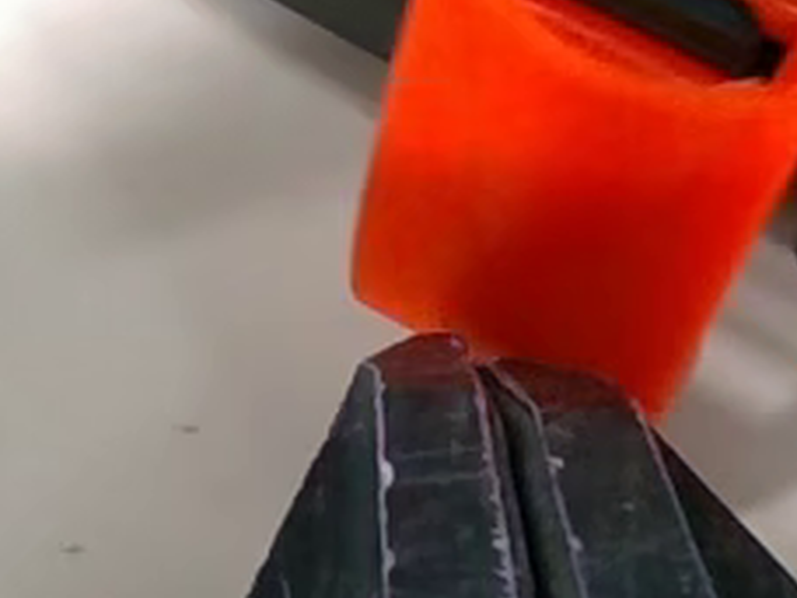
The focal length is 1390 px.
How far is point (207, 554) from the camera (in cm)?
12.5
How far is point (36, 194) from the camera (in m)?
0.140
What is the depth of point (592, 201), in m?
0.095
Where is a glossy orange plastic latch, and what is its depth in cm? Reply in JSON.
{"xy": [578, 183], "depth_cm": 9.5}
